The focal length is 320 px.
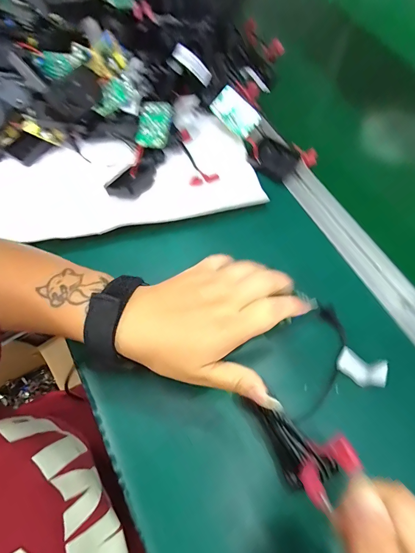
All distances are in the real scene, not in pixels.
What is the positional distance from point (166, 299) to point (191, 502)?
0.594ft

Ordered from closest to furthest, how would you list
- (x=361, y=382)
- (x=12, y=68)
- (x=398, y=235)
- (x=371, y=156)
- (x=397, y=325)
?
(x=361, y=382) → (x=397, y=325) → (x=12, y=68) → (x=398, y=235) → (x=371, y=156)

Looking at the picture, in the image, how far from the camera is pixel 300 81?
95.3 centimetres

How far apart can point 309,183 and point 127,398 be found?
307 millimetres

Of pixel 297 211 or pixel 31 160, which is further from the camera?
pixel 31 160

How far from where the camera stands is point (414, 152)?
1056 mm

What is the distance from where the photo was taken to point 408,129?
1012mm

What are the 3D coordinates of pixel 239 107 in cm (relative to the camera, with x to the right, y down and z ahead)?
(3.8, -20.5, 39.3)

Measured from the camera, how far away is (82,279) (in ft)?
0.795

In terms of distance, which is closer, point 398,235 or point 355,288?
point 355,288

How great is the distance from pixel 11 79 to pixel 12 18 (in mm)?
132

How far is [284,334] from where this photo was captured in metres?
0.319

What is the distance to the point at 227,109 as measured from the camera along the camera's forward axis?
1.296ft

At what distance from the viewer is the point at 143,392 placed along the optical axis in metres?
0.307

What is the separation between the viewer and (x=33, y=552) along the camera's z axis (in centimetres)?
18.9

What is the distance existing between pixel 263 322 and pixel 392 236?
69.1cm

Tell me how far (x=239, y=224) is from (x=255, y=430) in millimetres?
213

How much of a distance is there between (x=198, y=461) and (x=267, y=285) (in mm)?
177

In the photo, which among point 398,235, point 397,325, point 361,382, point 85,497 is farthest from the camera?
point 398,235

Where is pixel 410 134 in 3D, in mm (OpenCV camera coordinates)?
(644, -448, 1021)

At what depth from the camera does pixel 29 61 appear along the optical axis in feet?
1.388

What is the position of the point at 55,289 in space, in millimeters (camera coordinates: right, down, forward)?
(-112, 10, 238)
